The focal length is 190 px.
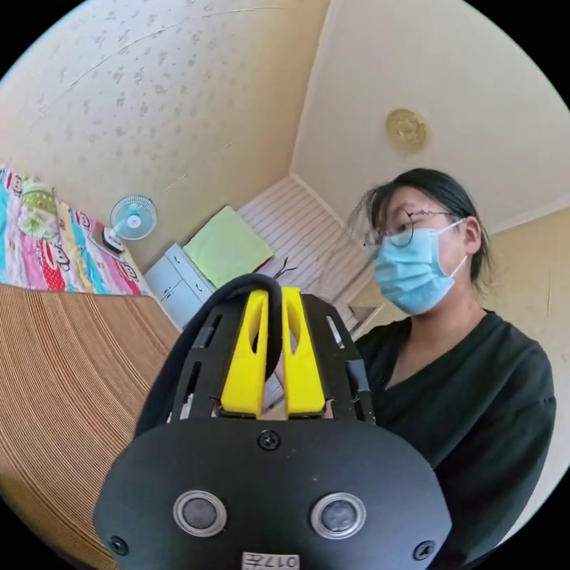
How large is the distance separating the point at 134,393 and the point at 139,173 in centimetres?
167.5

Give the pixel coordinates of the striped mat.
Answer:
(50, 379)

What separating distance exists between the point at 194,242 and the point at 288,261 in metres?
1.461

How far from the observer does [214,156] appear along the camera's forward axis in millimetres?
1738

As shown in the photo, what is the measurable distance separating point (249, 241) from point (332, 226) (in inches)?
58.45

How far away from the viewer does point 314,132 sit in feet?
6.870

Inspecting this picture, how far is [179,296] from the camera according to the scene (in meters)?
2.298

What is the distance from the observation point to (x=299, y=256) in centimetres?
306.5

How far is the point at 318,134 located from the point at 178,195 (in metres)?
1.932

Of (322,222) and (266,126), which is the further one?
(322,222)

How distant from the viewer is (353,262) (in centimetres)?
319.8

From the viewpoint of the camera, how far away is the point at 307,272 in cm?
306.0

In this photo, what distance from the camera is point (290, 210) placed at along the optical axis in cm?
311.3

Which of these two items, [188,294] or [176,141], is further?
[188,294]

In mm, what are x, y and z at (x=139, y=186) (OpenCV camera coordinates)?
(-1315, -900, 1305)

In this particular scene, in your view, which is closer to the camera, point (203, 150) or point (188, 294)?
point (203, 150)

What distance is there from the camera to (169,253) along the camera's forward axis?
2.324m

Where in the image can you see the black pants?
(173,365)

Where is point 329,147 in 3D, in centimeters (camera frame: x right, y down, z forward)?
(59.9, -183.8, 216.8)
